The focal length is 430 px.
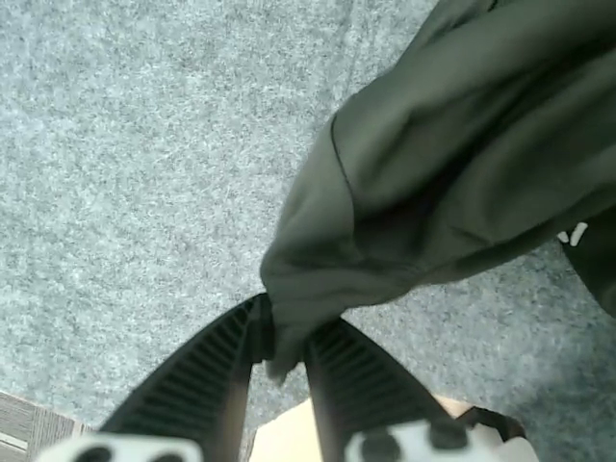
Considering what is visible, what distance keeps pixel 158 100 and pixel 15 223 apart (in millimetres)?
101

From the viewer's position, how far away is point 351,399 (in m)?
0.091

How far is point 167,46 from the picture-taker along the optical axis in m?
0.193

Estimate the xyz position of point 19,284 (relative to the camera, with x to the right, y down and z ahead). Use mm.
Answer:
(-150, 27, 228)

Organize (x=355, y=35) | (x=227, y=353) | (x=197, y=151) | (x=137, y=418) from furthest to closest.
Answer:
(x=197, y=151)
(x=355, y=35)
(x=227, y=353)
(x=137, y=418)

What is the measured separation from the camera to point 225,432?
8.5 cm

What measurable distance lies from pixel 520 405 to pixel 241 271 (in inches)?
5.45

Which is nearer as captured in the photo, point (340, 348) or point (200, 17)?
point (340, 348)

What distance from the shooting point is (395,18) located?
0.175m

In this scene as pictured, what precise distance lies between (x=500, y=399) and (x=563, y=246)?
72 millimetres

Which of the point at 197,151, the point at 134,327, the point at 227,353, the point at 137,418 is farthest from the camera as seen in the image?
the point at 134,327

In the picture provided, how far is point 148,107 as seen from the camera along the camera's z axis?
0.655 feet

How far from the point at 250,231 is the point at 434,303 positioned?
89 millimetres

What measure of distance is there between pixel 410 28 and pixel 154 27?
110 mm

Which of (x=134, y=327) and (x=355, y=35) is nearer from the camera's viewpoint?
(x=355, y=35)

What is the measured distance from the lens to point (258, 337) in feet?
0.388

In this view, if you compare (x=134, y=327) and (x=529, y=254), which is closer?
(x=529, y=254)

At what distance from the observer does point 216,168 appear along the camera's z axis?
0.657 feet

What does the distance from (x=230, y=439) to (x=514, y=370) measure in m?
0.148

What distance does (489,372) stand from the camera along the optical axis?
191 millimetres

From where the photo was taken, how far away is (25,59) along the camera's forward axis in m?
0.204

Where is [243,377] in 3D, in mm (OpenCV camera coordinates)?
(-15, 35, 105)

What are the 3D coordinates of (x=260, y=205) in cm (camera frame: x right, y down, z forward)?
(-2.1, -1.2, 20.0)
